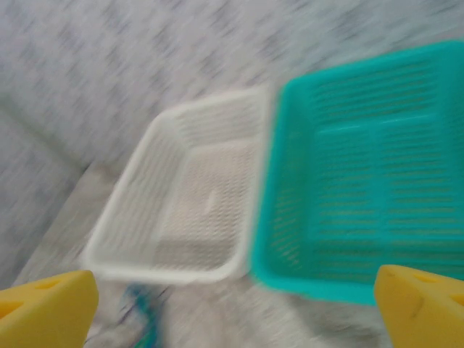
**How much does the wrist need to advance for the fingertips to be even with the teal basket located at (365, 188)?**
29.2 centimeters along the approach axis.

**How far ahead of the fingertips, along the gripper's axis, is the white basket located at (176, 221)?**
36.5 centimeters along the approach axis.

**I need to line up with the white basket located at (176, 221). How far sideways?**
I'd say 10.3 centimeters left.

**Is the teal basket located at (365, 188) on the left or right of the gripper as seen in the photo?**
The teal basket located at (365, 188)? right.

